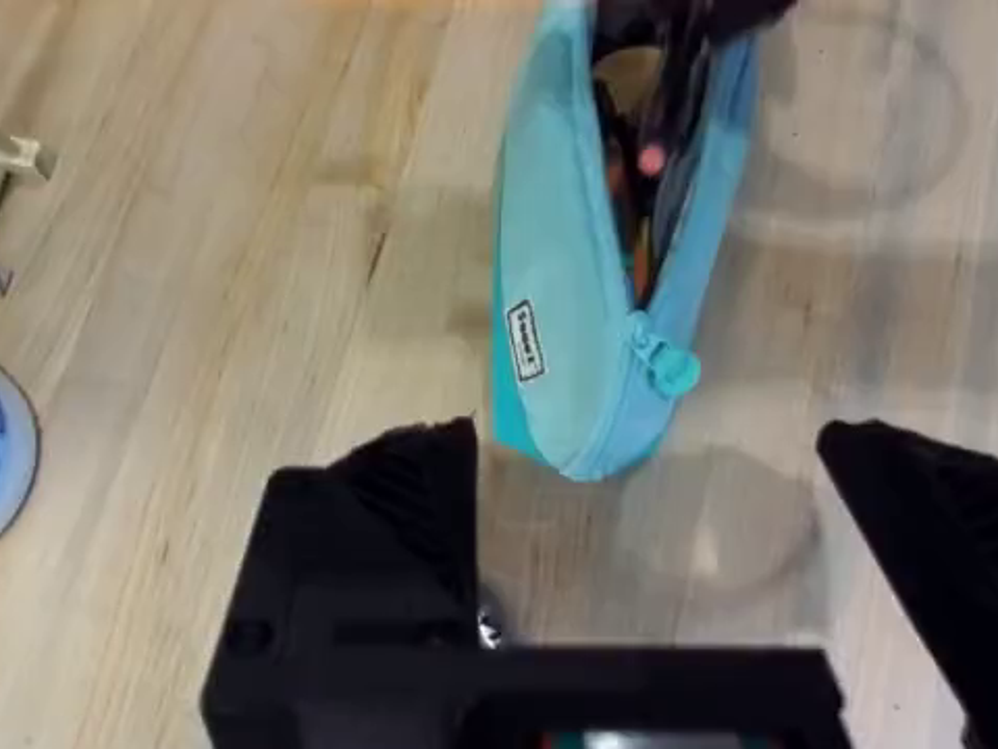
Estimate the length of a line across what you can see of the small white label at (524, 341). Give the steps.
True span ≈ 3.2 cm
Edges: (517, 304), (532, 377)
Span in pixels = √((532 − 517)² + (377 − 304)²) = 75 px
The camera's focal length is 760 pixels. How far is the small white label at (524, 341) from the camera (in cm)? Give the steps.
Depth = focal length × true span ÷ span in pixels = 760 × 3.2 ÷ 75 = 32.4 cm
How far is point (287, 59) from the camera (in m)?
0.41
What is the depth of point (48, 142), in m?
0.41
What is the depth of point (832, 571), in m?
0.34
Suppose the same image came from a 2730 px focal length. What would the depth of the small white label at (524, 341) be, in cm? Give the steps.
Depth = focal length × true span ÷ span in pixels = 2730 × 3.2 ÷ 75 = 116.5 cm
